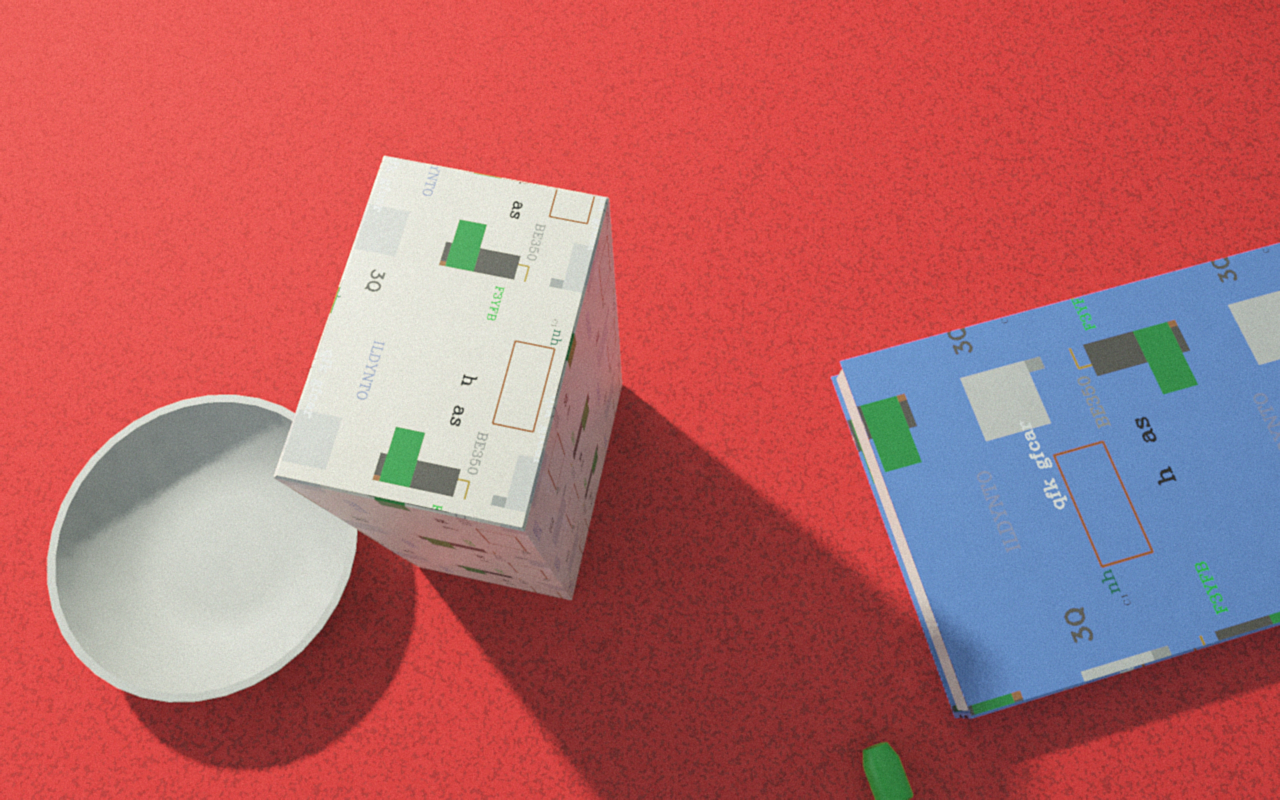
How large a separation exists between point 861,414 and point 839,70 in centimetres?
18.7

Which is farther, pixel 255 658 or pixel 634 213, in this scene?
pixel 634 213

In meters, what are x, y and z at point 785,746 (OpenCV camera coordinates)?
(0.057, 0.136, 0.368)

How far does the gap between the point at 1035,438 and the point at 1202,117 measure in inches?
8.00

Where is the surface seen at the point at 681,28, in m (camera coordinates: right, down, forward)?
(0.021, -0.189, 0.475)

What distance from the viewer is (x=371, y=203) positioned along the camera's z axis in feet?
0.864

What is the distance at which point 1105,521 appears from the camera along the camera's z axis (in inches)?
14.74

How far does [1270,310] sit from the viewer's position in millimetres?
402

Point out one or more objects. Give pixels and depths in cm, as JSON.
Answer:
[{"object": "bowl", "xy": [194, 553], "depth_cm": 38.9}]

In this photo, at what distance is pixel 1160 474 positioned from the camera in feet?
1.248

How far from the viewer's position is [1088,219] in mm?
440

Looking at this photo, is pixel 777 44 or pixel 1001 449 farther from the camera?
pixel 777 44

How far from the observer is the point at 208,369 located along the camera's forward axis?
0.419 m

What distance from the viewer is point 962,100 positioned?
46.1 cm

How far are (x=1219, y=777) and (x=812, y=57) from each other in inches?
14.29

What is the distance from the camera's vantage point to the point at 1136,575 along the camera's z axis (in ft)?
1.206

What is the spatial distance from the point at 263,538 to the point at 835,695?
244 millimetres

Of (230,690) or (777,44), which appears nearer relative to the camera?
(230,690)
